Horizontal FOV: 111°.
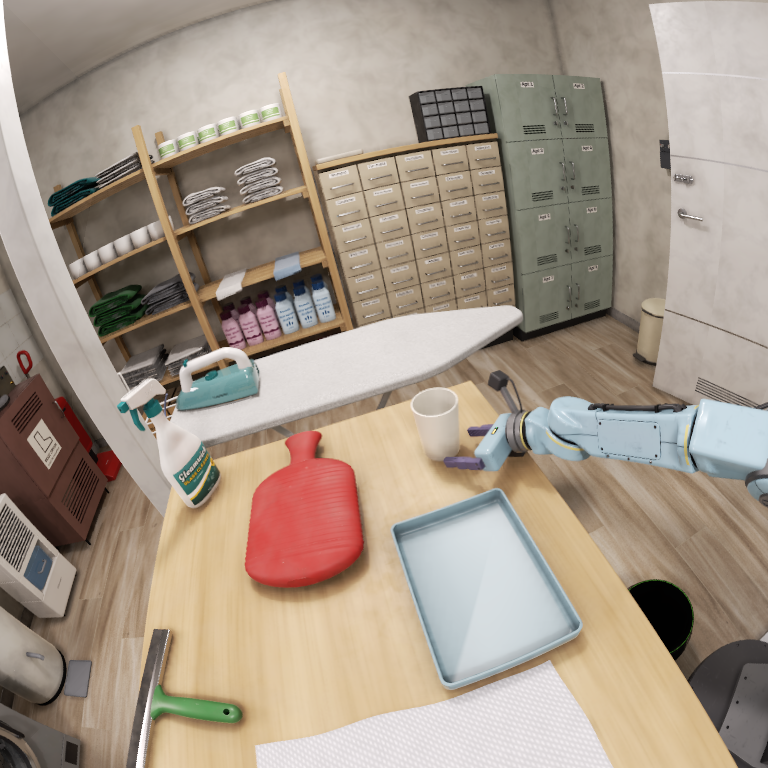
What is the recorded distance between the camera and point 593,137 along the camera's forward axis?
6.407 ft

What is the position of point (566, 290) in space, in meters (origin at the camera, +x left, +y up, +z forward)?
(-1.253, 0.642, 2.483)

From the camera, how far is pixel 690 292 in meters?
1.526

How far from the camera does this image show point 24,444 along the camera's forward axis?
4.830 ft

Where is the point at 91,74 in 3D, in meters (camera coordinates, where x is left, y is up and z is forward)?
(1.798, 1.903, 1.429)

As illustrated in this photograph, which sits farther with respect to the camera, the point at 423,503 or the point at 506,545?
the point at 423,503

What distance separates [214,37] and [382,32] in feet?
3.338

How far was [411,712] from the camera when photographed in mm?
350

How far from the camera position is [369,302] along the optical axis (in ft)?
7.493

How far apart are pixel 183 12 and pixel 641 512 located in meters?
3.365

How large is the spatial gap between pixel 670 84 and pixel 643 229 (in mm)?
1139

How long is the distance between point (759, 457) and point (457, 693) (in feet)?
1.358

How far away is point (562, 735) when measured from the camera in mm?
282

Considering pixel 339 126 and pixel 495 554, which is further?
pixel 339 126

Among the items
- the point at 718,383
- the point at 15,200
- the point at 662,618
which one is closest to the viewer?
the point at 15,200

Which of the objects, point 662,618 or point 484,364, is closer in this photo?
point 662,618

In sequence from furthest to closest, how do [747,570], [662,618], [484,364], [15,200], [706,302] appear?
1. [484,364]
2. [706,302]
3. [747,570]
4. [662,618]
5. [15,200]

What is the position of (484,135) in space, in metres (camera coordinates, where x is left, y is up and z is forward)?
(-0.567, 1.403, 1.894)

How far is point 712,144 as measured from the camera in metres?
1.065

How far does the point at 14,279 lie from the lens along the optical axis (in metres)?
1.892

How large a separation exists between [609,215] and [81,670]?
4.033m

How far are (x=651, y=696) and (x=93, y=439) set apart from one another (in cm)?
361.0

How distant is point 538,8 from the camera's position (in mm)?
1760
